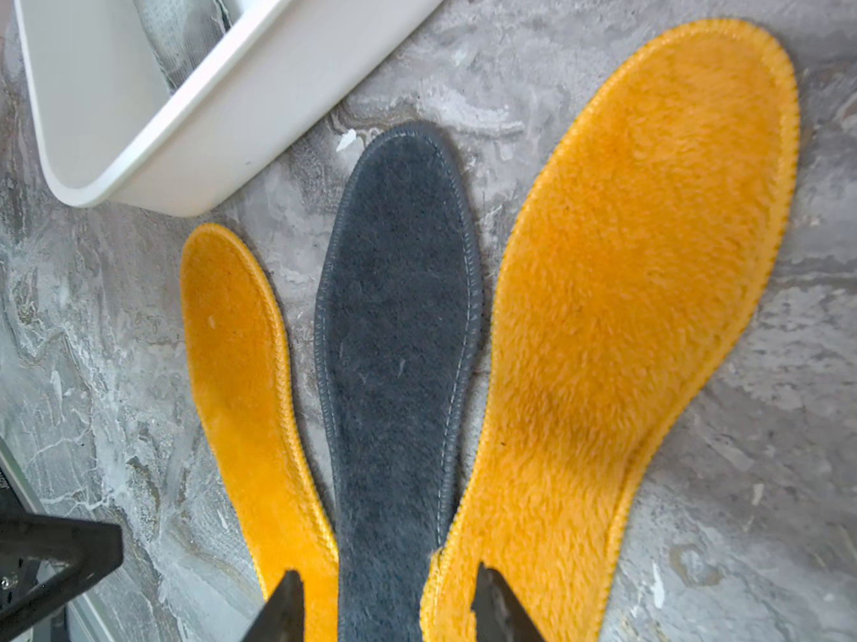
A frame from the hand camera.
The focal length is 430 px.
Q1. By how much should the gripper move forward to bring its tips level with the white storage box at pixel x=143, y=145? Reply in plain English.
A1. Estimated 133 millimetres.

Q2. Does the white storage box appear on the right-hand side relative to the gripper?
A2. No.

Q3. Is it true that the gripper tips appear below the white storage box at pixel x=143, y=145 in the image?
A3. Yes.

